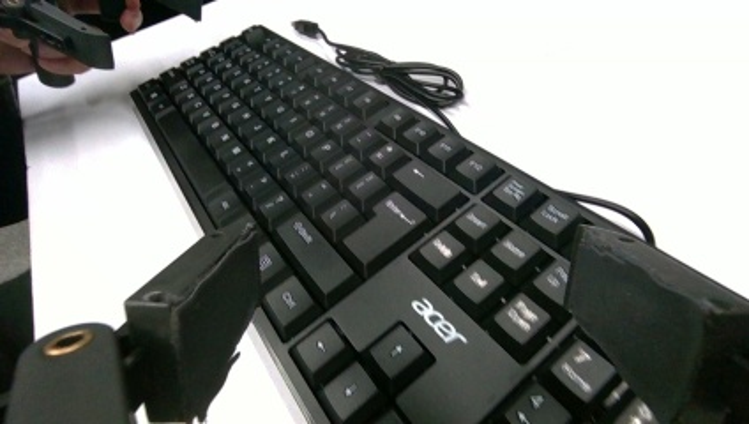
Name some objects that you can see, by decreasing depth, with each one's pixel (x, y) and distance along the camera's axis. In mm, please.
black USB cable: [433, 87], 250 mm
black computer keyboard: [410, 272], 149 mm

